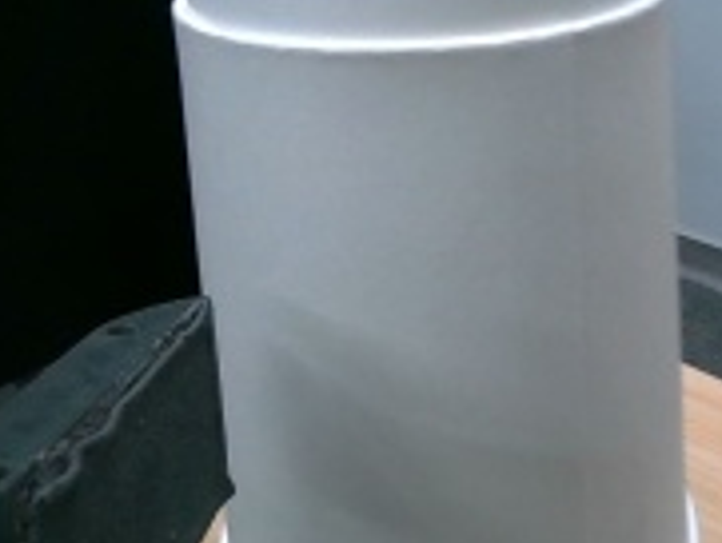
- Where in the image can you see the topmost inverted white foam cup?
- (428, 265)
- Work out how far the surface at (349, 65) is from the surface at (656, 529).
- The surface at (349, 65) and the surface at (656, 529) are 0.086m apart.
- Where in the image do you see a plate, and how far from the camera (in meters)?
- I can't see the plate here.
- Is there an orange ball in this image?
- nope
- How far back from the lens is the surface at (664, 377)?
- The distance from the camera to the surface at (664, 377) is 0.126m.
